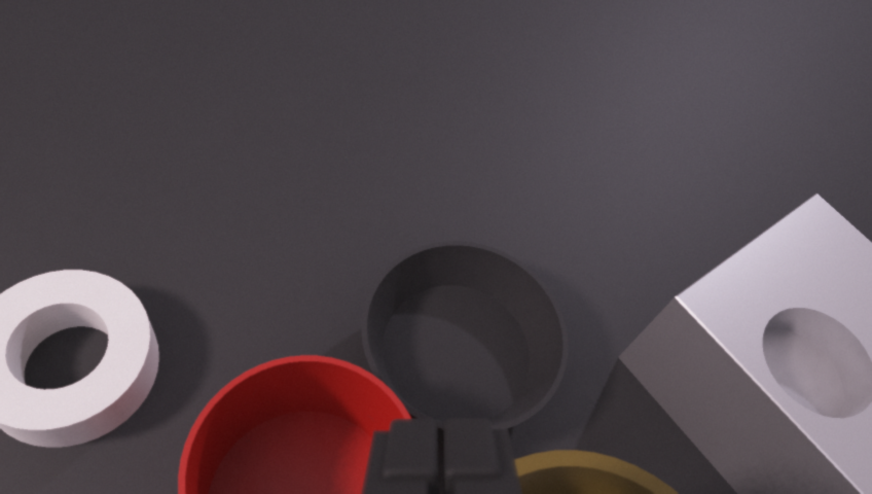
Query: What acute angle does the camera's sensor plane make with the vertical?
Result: 57 degrees
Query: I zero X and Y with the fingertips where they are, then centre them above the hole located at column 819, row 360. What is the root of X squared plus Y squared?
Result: 160 millimetres
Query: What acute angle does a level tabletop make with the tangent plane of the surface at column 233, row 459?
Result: 0 degrees
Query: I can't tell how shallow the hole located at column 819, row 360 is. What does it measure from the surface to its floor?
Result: 17 millimetres
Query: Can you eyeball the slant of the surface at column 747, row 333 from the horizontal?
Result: 0 degrees
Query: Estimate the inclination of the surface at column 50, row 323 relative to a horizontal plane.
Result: 90 degrees
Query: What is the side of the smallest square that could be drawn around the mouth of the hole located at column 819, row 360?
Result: 41 millimetres
